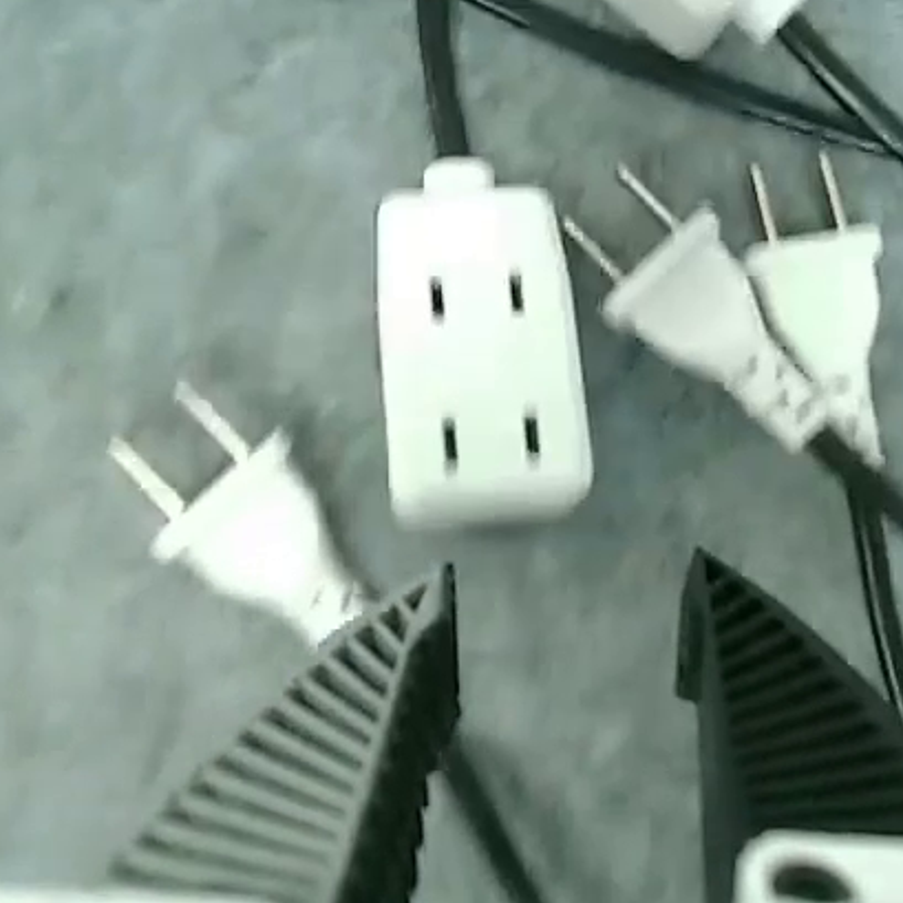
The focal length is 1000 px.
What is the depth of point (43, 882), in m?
0.145
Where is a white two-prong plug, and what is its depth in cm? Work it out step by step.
Pixel: (252, 537)
Opposite edges: (157, 558), (306, 485)
Size in the image = √((306 - 157)² + (558 - 485)²) = 166 px
Real size ≈ 2.3 cm
Distance = focal length × real size / size in the image = 1000 × 2.3 / 166 = 13.9 cm
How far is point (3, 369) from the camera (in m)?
0.147
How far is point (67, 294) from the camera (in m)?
0.159
